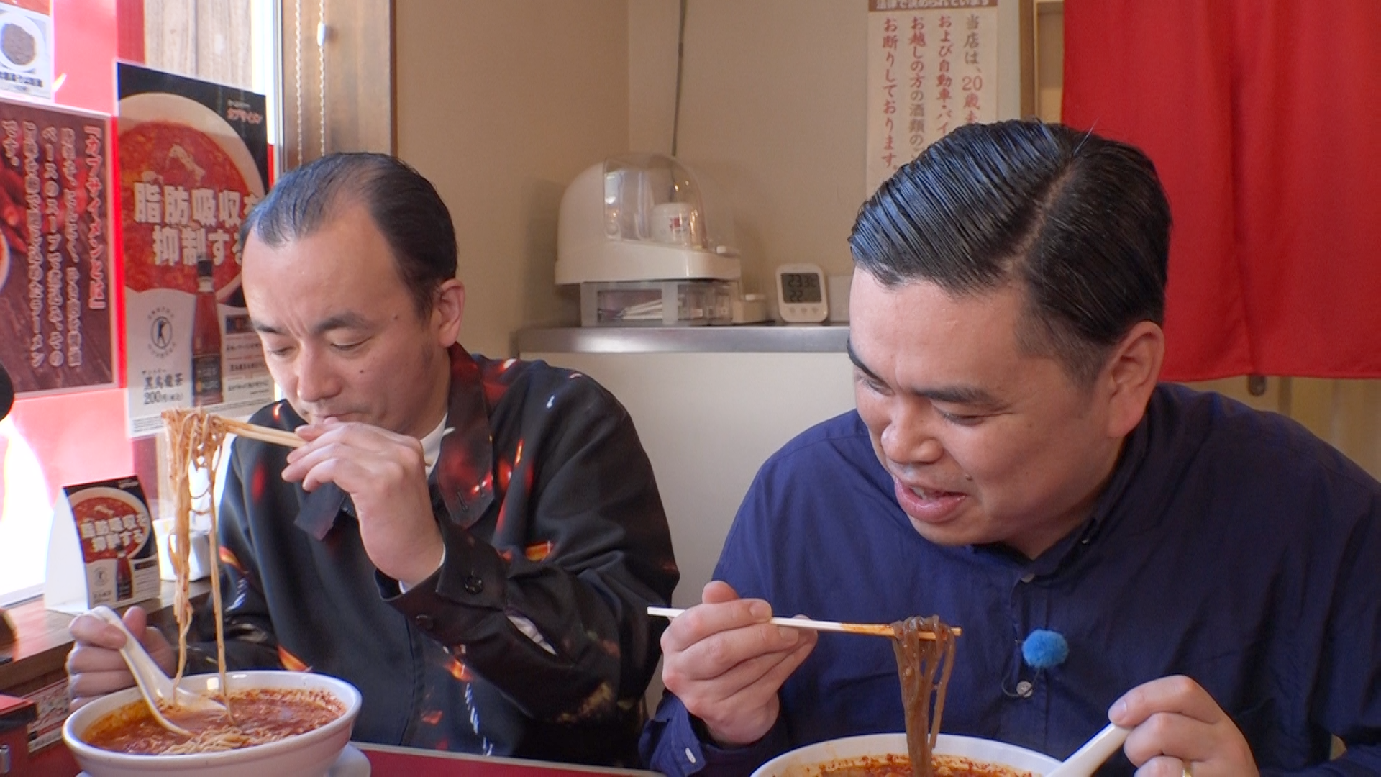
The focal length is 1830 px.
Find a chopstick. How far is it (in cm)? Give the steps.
Pixel: (813, 624)
Edge pixels: (648, 610), (957, 635)
Size in pixels = sqrt((957 - 648)^2 + (635 - 610)^2) = 310 px
True size ≈ 20.0 cm
Distance from the camera = focal length * true size / size in pixels = 1830 * 20.0 / 310 = 118.1 cm
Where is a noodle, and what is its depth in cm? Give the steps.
Pixel: (183, 460)
Edge pixels: (188, 411), (232, 721)
Size in pixels = sqrt((232 - 188)^2 + (721 - 411)^2) = 313 px
True size ≈ 23.4 cm
Distance from the camera = focal length * true size / size in pixels = 1830 * 23.4 / 313 = 136.8 cm
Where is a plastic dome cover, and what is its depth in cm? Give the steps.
Pixel: (642, 224)
Edge pixels: (557, 220), (732, 229)
Size in pixels = sqrt((732 - 557)^2 + (229 - 220)^2) = 175 px
True size ≈ 21.9 cm
Distance from the camera = focal length * true size / size in pixels = 1830 * 21.9 / 175 = 229.0 cm
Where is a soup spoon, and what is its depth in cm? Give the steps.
Pixel: (155, 678)
Edge pixels: (94, 607), (190, 734)
Size in pixels = sqrt((190 - 94)^2 + (734 - 607)^2) = 159 px
True size ≈ 11.0 cm
Distance from the camera = focal length * true size / size in pixels = 1830 * 11.0 / 159 = 126.6 cm
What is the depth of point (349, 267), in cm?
144.0
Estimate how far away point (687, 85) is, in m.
2.674
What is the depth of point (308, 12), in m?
1.881
